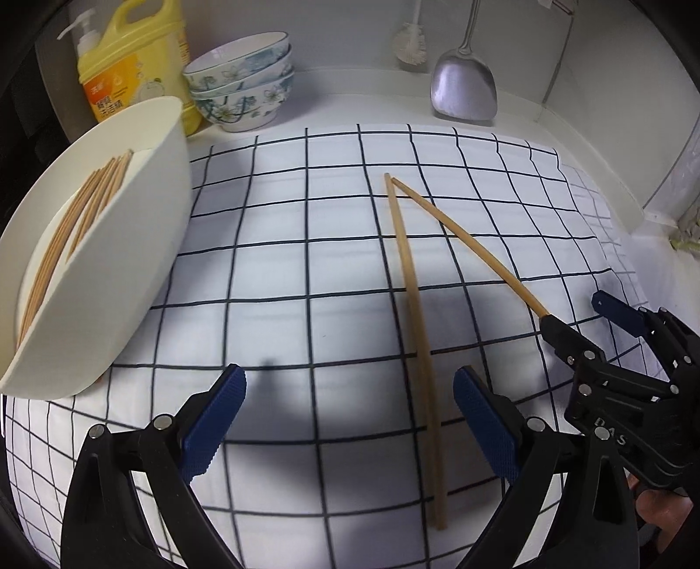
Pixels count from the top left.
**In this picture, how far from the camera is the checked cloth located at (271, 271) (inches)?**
6.1 inches

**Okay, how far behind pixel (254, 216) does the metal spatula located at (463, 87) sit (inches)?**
1.8 inches

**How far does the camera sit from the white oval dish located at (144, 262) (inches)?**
4.4 inches

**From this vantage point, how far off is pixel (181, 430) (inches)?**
2.4 inches

